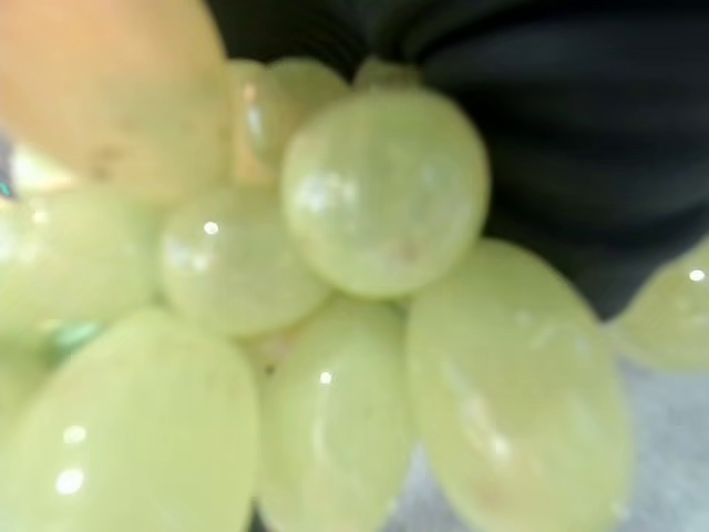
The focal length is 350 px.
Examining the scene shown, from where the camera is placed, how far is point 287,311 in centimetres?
6.5

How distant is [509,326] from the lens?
5.5 centimetres

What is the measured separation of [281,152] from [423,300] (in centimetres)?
3.6

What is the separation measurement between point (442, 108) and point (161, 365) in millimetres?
62

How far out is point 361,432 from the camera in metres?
0.060

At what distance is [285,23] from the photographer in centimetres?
6.1

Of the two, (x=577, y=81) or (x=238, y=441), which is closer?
(x=577, y=81)

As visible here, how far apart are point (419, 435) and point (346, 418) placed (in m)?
0.014

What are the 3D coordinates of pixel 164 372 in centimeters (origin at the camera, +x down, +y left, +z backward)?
(1.5, 3.4, -6.0)

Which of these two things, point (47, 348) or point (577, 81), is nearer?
point (577, 81)

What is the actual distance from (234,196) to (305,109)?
0.064ft

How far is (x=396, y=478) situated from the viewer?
2.50 inches

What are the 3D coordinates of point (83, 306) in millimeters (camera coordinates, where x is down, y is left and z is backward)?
(4, 50, -63)

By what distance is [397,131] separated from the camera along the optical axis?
0.053 metres

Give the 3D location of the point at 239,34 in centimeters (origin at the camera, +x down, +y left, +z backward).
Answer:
(-4.6, 2.3, -6.5)

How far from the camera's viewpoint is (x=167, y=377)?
0.060 metres

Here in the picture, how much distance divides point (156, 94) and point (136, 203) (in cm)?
1.9

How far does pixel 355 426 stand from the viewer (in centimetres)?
6.0

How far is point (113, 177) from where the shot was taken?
2.48 inches

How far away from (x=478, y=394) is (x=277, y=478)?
0.126ft
